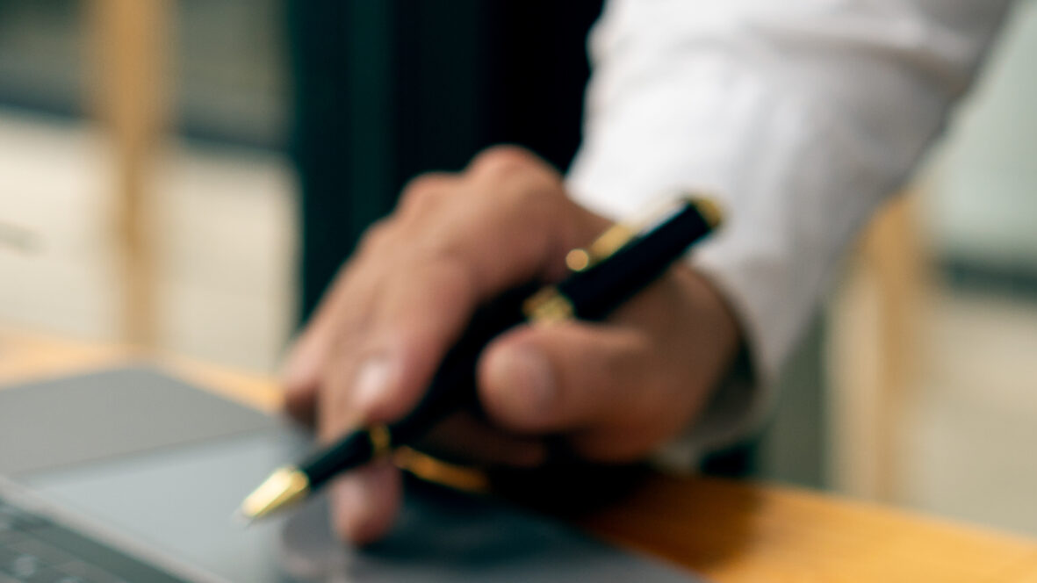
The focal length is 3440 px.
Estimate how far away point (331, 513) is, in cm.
79.5
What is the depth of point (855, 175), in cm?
96.4
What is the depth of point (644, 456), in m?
0.871
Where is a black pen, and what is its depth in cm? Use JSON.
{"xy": [497, 316], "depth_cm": 84.5}
